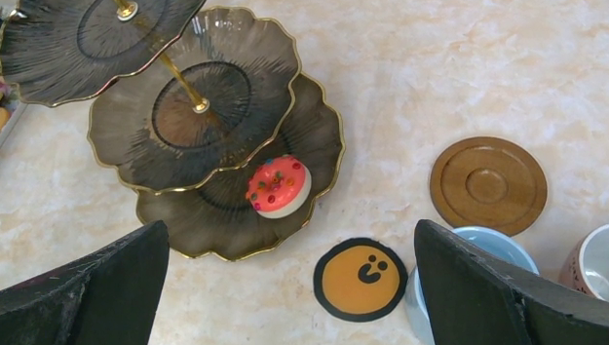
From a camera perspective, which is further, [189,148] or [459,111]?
[459,111]

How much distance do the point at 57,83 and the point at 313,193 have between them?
245mm

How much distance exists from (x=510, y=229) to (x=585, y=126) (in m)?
0.147

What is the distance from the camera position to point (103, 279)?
9.7 centimetres

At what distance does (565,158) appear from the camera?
428 mm

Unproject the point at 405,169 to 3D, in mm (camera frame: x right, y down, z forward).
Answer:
(110, -4, 458)

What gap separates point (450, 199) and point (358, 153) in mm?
112

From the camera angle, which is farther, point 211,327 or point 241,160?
point 211,327

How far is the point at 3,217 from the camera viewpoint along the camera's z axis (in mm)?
539

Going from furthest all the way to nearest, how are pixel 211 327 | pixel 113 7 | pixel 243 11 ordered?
pixel 211 327 → pixel 243 11 → pixel 113 7

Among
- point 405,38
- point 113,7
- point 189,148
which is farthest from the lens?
point 405,38

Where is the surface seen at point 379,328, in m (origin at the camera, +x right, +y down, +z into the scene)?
(0.070, 0.146, 0.394)

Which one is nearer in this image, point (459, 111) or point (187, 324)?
point (187, 324)

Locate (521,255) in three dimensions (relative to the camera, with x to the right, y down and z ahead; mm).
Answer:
(164, 63, 317)

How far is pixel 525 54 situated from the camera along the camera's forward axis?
1.612 feet

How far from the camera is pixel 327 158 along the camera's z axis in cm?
44.4

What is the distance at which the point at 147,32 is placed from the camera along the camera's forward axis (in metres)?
0.280

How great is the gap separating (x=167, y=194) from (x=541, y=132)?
0.413m

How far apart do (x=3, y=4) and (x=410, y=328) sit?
2.853 ft

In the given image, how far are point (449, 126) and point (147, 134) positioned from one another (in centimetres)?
31.8

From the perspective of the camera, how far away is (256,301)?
0.427m

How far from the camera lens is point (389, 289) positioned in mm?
405

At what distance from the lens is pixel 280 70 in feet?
1.212
